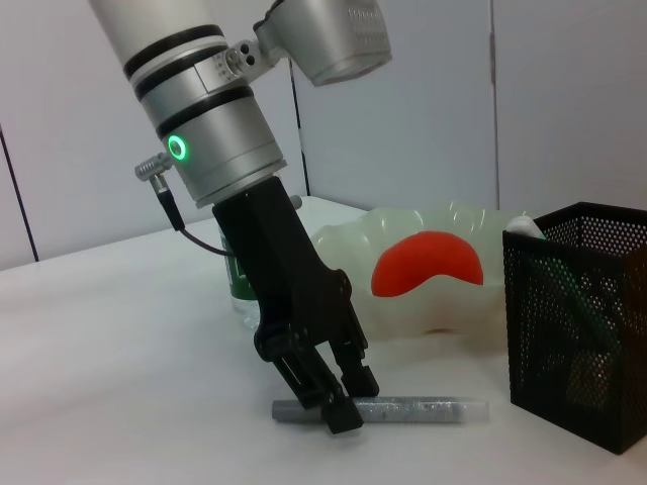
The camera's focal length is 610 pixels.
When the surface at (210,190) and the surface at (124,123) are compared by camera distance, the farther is the surface at (124,123).
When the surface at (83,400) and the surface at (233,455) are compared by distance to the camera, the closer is the surface at (233,455).
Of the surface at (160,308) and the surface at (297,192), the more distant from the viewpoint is the surface at (297,192).
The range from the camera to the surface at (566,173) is 0.555 metres.
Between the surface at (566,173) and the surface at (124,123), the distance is 0.560 metres.
